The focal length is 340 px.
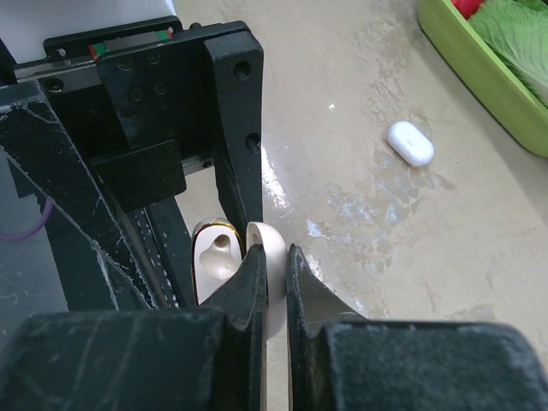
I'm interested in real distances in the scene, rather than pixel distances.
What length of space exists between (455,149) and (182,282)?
39.5cm

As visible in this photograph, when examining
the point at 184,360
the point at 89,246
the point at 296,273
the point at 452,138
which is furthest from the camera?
the point at 452,138

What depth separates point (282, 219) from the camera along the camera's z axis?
0.416 m

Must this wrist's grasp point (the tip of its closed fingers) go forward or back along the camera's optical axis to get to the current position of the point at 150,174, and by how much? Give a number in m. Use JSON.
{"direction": "forward", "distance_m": 0.022}

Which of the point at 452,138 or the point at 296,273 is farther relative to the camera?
the point at 452,138

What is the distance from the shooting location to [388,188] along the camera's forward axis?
0.435m

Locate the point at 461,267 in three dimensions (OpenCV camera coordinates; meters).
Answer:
(0.224, 0.070, 0.414)

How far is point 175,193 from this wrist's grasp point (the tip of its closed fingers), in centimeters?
8.0

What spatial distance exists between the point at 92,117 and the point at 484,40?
47.6cm

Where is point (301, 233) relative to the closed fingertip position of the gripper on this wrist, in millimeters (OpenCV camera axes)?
(27, 10, 264)

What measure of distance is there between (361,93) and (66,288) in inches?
17.46

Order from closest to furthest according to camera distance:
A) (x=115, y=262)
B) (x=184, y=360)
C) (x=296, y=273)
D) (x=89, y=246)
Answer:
(x=184, y=360)
(x=296, y=273)
(x=115, y=262)
(x=89, y=246)

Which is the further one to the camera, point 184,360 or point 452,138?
point 452,138

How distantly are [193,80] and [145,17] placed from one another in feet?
0.091

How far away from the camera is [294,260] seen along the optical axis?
0.117 m

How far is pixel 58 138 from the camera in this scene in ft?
0.377

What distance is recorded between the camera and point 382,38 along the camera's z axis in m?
0.495

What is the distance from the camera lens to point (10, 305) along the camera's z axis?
14.42 inches

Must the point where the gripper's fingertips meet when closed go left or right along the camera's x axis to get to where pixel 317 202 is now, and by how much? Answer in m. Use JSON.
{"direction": "right", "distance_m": 0.047}

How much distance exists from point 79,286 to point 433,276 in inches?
16.30

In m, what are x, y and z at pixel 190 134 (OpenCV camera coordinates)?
(-0.045, -0.038, 0.166)

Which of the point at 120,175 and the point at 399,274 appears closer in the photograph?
the point at 120,175

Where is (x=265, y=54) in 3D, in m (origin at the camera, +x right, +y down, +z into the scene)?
(-0.022, -0.222, 0.476)

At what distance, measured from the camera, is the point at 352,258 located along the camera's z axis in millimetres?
409

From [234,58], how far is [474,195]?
1.369 ft

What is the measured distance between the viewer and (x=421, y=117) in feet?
1.525

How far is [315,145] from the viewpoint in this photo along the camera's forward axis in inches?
17.50
